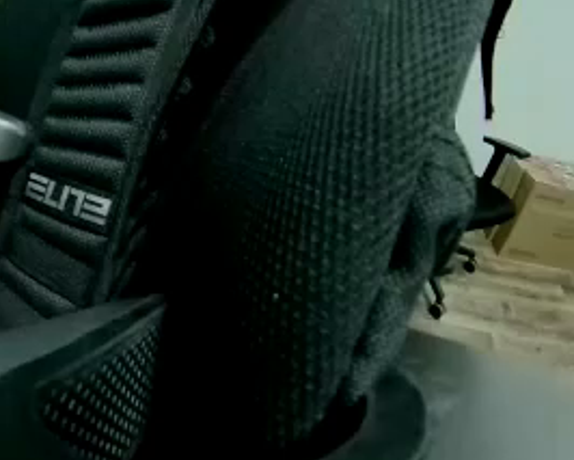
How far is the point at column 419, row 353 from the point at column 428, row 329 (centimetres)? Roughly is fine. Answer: ~14 centimetres
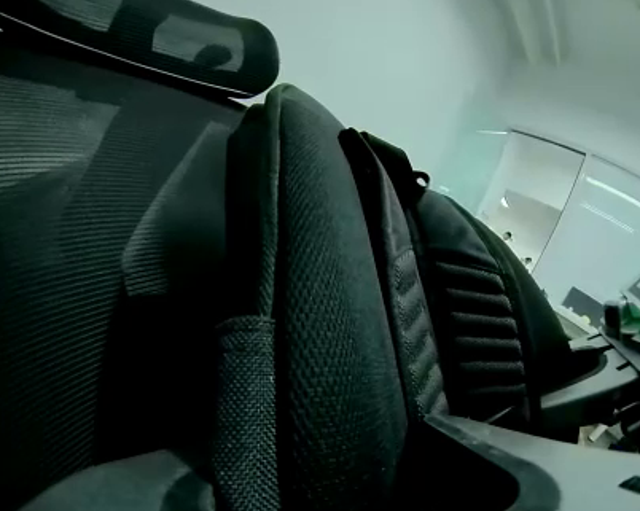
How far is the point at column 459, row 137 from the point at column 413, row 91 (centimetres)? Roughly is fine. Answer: ~88 centimetres
